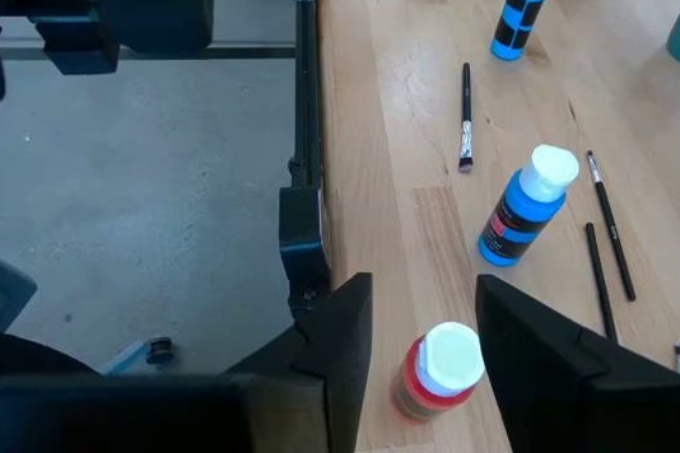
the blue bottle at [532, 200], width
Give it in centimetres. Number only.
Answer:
3.1
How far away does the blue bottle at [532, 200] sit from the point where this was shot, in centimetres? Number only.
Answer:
23.9
